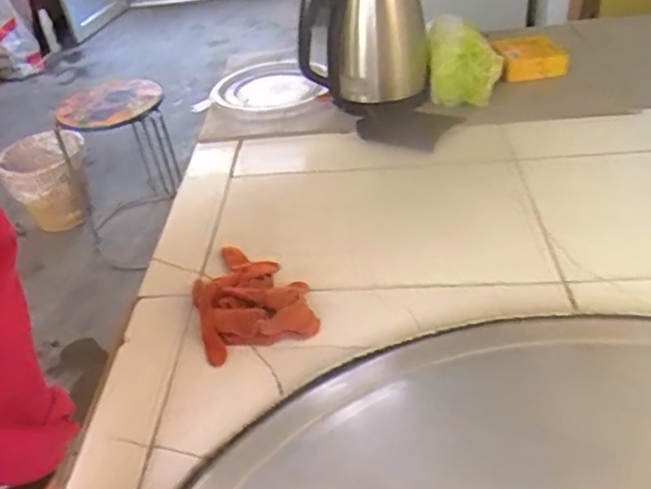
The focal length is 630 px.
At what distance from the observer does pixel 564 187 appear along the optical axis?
85.1 cm

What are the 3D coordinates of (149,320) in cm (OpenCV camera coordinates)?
(-19.1, 8.2, 67.3)

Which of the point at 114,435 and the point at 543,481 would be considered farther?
the point at 114,435

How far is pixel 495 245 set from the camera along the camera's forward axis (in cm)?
74.9

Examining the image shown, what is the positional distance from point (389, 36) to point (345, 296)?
1.378 feet

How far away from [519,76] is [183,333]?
71.8 centimetres

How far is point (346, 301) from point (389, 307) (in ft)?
0.156

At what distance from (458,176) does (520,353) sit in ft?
1.141

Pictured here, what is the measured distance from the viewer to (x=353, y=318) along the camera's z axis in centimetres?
67.5

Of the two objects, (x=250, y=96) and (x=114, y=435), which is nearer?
(x=114, y=435)

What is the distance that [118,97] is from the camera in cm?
152.0

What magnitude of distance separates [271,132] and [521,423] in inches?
24.56

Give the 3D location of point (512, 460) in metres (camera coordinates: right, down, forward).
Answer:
(0.131, 0.152, 0.454)

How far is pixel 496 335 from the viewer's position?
22.97 inches

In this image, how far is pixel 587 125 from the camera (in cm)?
91.4

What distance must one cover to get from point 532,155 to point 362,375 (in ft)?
1.531

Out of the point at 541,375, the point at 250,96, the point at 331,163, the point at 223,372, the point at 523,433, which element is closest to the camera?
the point at 523,433

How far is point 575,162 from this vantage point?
85.7 centimetres

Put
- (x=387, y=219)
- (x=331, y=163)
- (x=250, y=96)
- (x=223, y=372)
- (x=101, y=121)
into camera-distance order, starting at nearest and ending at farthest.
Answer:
(x=223, y=372) → (x=387, y=219) → (x=331, y=163) → (x=250, y=96) → (x=101, y=121)

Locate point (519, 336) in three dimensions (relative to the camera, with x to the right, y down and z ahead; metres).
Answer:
(0.175, 0.083, 0.581)

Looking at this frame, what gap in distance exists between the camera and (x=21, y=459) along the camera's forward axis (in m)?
0.375

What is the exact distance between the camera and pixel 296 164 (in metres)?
0.900

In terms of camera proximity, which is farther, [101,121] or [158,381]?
[101,121]
